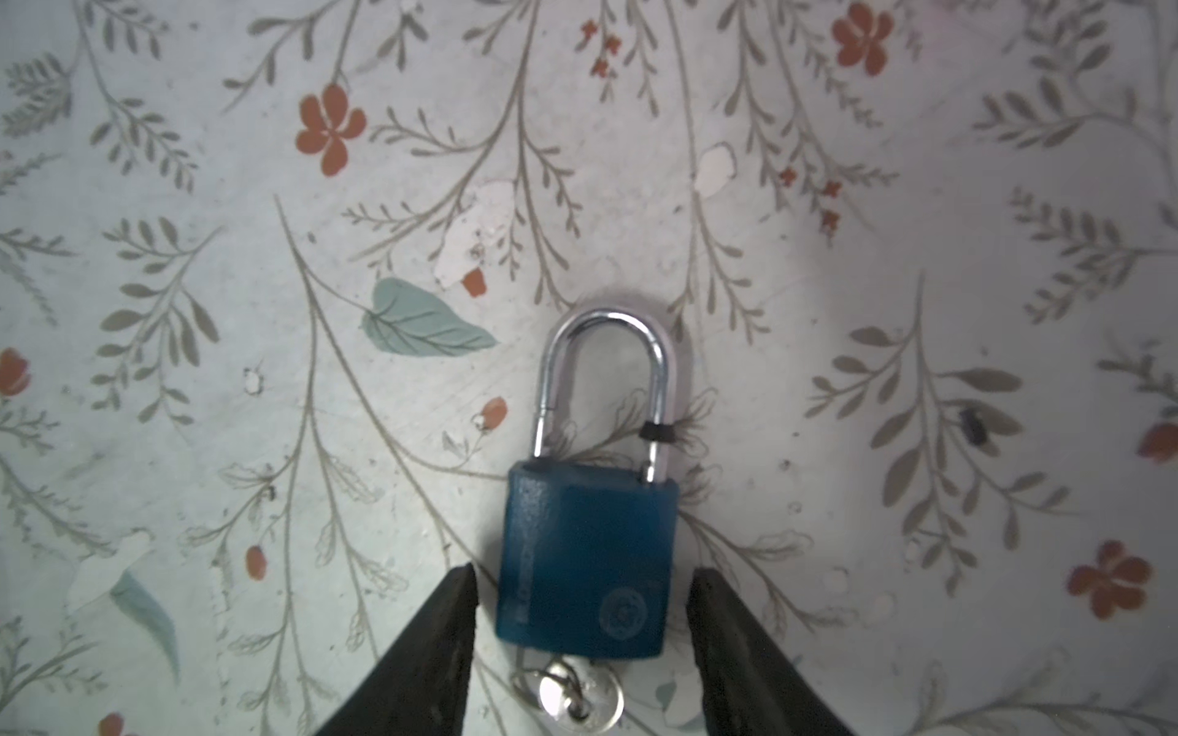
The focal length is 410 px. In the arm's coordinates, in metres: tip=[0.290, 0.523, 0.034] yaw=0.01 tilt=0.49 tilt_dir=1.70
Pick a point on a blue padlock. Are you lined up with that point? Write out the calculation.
Blue padlock: pixel (591, 519)
Going straight down, the gripper lands at: (580, 591)
Offset right in the picture ≈ 0.002 m
Offset up in the picture ≈ 0.018 m
Picture right, in the arm's axes = (cos(yaw), sin(yaw)) = (cos(0.01), sin(0.01)) = (1.000, 0.010)
Picture up, in the arm's axes = (-sin(yaw), cos(yaw)) = (-0.010, 1.000)
Move = offset right × picture right + offset up × picture up = 0.002 × (1.000, 0.010) + 0.018 × (-0.010, 1.000) = (0.002, 0.018) m
New position = tip + move = (0.290, 0.523) + (0.002, 0.018) = (0.292, 0.541) m
Length of the move = √(0.002² + 0.018²) = 0.018 m
Lined up (within 0.02 m)? 0.018 < 0.02, so yes
